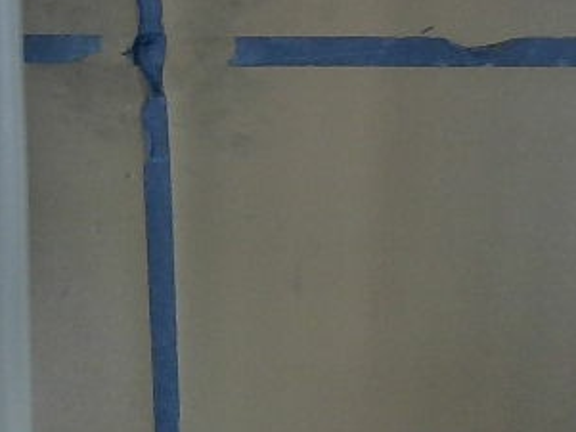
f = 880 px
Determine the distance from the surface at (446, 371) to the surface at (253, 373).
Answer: 7.4 cm.
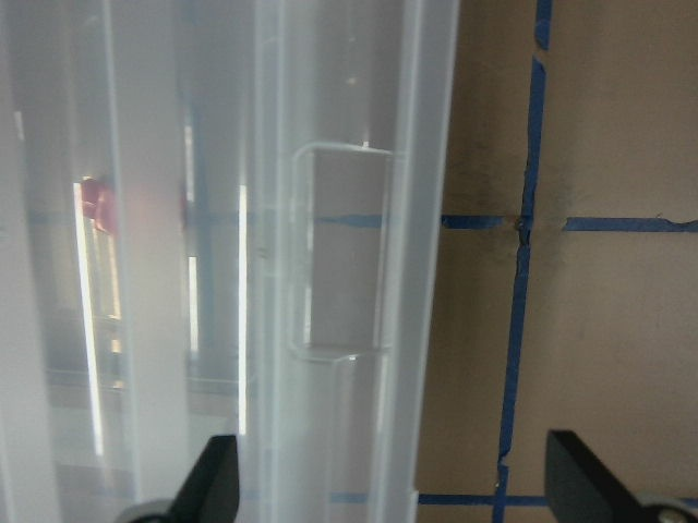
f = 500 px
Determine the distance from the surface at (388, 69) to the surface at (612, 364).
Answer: 28.0 cm.
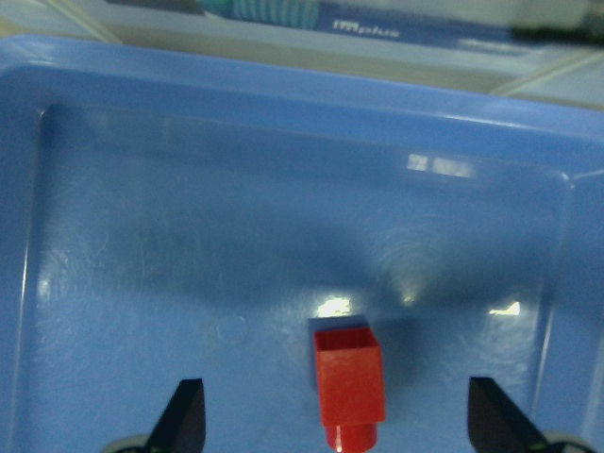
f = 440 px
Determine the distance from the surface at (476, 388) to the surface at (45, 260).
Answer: 21.6 cm.
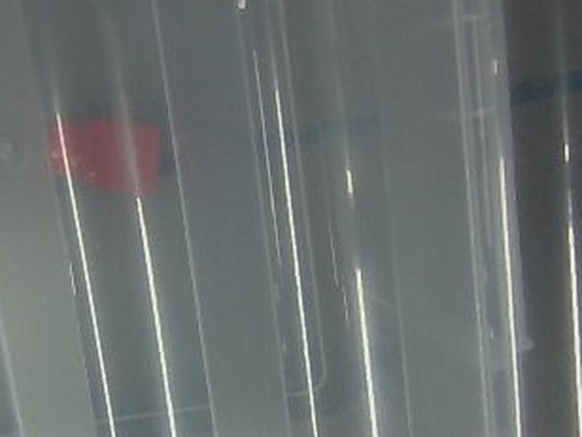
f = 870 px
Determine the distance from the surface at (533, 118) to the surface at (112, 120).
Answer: 21.4 cm.
